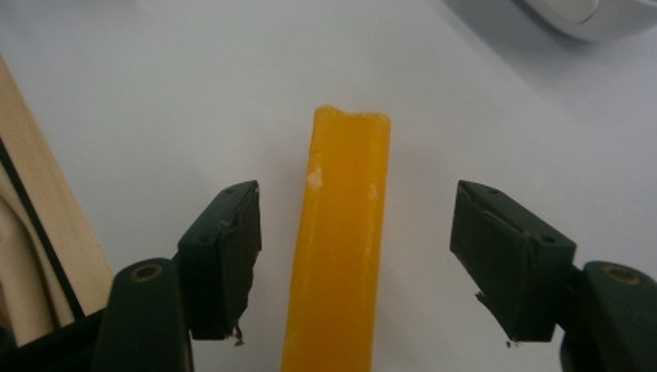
What is the depth value of the yellow bar near (341, 239)?
1: 0.244 metres 2: 0.051 metres 3: 0.112 metres 4: 0.533 metres
3
What is the depth value of point (549, 163)?
1: 0.428 metres 2: 0.121 metres 3: 0.281 metres 4: 0.184 metres
4
What is the depth value of point (103, 76)?
1: 0.198 metres 2: 0.100 metres
1
What is the depth value of point (611, 27)?
1: 0.161 metres 2: 0.076 metres
1
What is the depth value of point (448, 58)?
1: 0.057 metres 2: 0.106 metres 3: 0.374 metres 4: 0.199 metres
4
What is the depth value of point (182, 31)?
1: 0.204 metres 2: 0.111 metres
1
Point (611, 27) to the yellow bar near (341, 239), how far?
1: 0.169 metres 2: 0.099 metres
1
Is it more than 0.09 metres from the camera to point (318, 48)?
1: No 2: Yes
2
